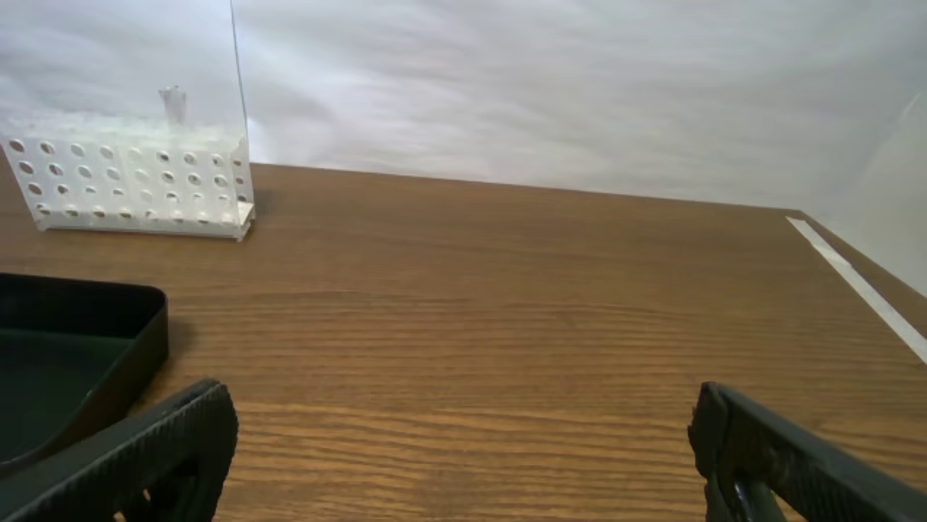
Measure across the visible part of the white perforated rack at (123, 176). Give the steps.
Physical size ≈ 9.9 cm
Edges: (124, 231), (130, 122)
Size in the image = √((130 - 124)² + (231 - 122)²) = 109 px
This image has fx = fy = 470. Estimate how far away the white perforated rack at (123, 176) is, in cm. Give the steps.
Distance from the camera = focal length · physical size / size in the image = 470 · 9.9 / 109 = 42.7 cm
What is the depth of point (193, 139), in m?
0.412
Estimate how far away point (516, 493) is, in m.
0.266
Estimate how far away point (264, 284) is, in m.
0.397
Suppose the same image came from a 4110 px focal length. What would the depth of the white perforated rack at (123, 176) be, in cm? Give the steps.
Distance from the camera = focal length · physical size / size in the image = 4110 · 9.9 / 109 = 373.3 cm
